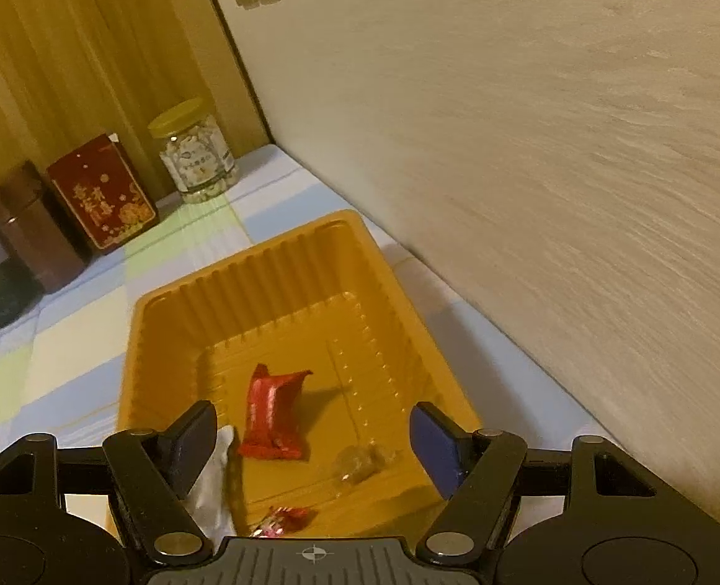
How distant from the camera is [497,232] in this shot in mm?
287

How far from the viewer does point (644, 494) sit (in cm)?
6.8

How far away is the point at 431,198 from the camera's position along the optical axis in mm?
351

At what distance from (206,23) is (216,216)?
1.070ft

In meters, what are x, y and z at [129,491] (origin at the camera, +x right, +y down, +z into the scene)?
(-0.038, 0.034, 0.066)

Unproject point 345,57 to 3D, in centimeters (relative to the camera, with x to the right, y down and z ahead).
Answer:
(-0.8, -19.2, 34.7)

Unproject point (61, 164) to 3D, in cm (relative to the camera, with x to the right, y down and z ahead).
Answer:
(-41.9, -18.6, 54.3)

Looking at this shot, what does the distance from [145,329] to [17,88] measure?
519 millimetres

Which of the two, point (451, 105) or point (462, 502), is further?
point (451, 105)

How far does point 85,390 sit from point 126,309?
0.124m

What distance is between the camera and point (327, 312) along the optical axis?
16.16 inches

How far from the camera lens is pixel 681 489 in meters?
0.201

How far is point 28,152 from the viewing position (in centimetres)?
58.3

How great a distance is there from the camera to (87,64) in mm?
567

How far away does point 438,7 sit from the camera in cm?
21.1

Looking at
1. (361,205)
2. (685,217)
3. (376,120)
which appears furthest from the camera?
(361,205)

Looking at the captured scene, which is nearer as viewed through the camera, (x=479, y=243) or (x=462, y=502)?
(x=462, y=502)

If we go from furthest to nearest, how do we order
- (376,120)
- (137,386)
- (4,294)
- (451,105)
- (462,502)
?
(4,294)
(376,120)
(137,386)
(451,105)
(462,502)

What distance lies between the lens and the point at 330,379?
1.160 feet

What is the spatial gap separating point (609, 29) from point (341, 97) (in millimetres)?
304

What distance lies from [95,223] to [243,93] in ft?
1.060

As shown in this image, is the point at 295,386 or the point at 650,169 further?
the point at 295,386

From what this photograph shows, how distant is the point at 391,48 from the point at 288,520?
0.309 metres
